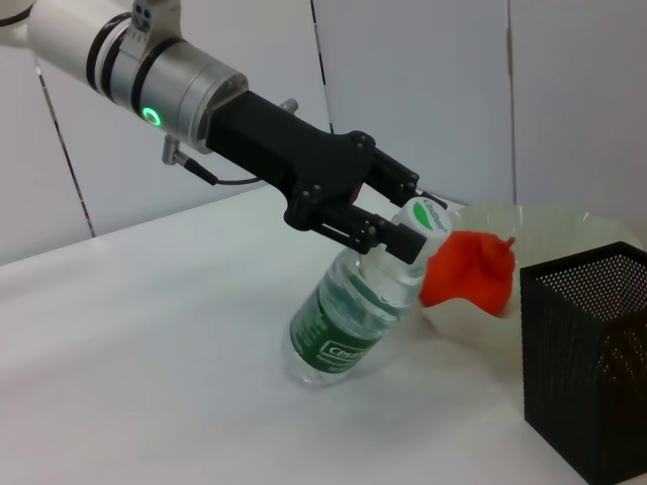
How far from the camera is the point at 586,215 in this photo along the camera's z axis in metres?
0.56

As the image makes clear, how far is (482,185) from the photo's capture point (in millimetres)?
745

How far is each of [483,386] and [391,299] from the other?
115mm

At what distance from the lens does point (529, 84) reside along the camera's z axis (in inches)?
24.81

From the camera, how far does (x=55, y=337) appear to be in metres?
0.62

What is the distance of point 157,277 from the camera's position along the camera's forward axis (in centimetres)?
72.2

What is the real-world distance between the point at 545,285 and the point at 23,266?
2.332 feet

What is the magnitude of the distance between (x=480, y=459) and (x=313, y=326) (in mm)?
138

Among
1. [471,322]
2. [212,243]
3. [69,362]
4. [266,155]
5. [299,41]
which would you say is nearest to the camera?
[266,155]

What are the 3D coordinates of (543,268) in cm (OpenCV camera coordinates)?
(12.7, 1.4, 36.6)

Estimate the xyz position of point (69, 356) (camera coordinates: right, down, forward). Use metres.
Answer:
(-0.245, 0.106, 0.581)

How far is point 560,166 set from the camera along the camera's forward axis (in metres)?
0.63

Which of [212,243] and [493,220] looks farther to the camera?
[212,243]

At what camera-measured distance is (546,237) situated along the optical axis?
0.59 metres

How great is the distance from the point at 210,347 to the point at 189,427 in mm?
111

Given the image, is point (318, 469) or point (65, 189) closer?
point (318, 469)

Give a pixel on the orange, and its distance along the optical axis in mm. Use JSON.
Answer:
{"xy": [466, 270], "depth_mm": 512}

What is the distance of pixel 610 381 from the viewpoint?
0.32 metres
